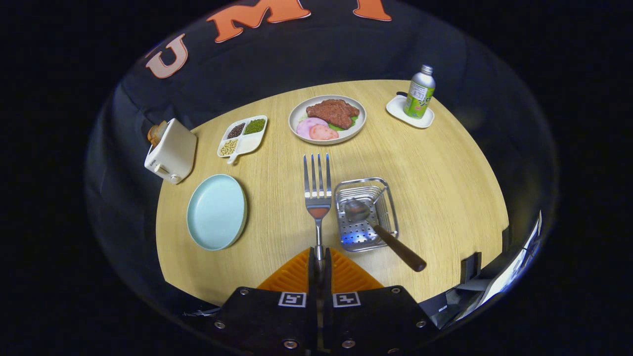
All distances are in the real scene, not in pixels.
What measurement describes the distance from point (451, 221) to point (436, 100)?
0.509m

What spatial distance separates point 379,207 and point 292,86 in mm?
666

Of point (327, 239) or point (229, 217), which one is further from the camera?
point (229, 217)

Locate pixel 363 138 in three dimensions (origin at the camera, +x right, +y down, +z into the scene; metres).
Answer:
(0.104, -0.129, 0.375)

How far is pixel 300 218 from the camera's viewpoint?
0.319m

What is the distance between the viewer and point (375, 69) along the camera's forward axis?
1.636 feet

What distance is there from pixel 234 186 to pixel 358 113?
393 millimetres

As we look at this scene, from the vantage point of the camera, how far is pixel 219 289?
0.266 metres

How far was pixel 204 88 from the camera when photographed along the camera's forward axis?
18.77 inches

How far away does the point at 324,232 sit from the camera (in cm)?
29.8

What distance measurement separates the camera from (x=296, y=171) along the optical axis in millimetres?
366

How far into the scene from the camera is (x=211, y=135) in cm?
51.7

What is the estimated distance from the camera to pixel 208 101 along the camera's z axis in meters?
0.572

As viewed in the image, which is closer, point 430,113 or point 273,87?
point 430,113

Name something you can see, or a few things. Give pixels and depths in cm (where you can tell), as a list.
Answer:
- wire cutlery holder (387, 200)
- fork (318, 205): 15.5 cm
- spoon (381, 230)
- pale blue plate (216, 211): 34.8 cm

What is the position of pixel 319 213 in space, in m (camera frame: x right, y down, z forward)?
(-0.001, 0.032, 0.152)

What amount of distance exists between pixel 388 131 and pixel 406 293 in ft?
1.338

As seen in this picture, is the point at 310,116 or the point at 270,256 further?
the point at 310,116
